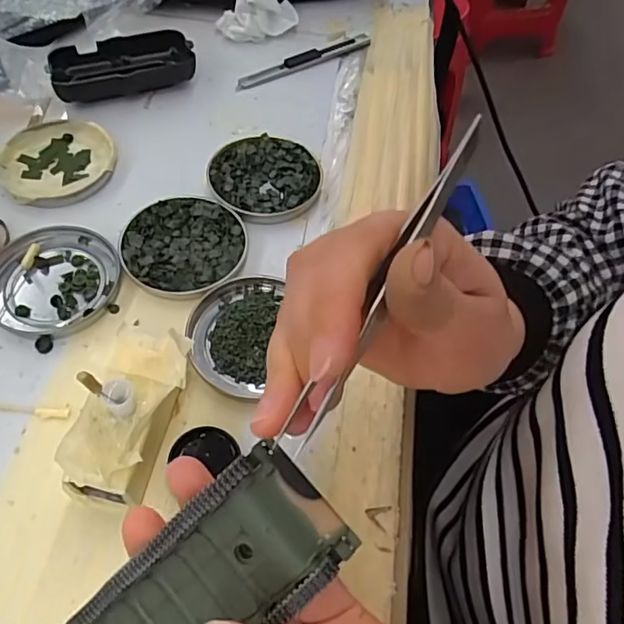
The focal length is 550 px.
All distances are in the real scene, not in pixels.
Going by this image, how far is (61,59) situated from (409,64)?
0.286 metres

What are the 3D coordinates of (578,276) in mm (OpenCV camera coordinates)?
(127, -17, 274)

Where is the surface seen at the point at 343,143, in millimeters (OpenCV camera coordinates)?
(22, -128, 414)

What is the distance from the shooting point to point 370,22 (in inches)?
20.11

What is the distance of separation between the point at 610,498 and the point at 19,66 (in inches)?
19.40

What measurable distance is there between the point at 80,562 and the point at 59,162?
27.2 cm

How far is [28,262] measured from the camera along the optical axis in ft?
1.073

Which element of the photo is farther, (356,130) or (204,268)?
(356,130)

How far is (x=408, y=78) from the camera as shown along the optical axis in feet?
1.517

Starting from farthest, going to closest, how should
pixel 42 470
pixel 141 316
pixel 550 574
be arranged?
1. pixel 141 316
2. pixel 42 470
3. pixel 550 574

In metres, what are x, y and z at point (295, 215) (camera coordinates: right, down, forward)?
(-0.013, -0.065, 0.365)

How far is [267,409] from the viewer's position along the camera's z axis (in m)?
0.171

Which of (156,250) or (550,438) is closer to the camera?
(550,438)

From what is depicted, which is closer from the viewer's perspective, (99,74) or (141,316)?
(141,316)

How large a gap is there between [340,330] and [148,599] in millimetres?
107

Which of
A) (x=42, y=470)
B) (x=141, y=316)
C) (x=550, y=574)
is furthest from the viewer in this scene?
(x=141, y=316)

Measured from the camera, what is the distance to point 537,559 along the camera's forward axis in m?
0.256

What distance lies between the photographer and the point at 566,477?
0.810ft

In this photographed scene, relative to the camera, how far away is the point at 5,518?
252 millimetres

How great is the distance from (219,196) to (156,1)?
22.5cm

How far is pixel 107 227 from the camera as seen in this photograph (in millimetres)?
352

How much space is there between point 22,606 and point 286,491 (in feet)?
0.514

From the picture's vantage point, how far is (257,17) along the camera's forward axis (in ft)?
1.550
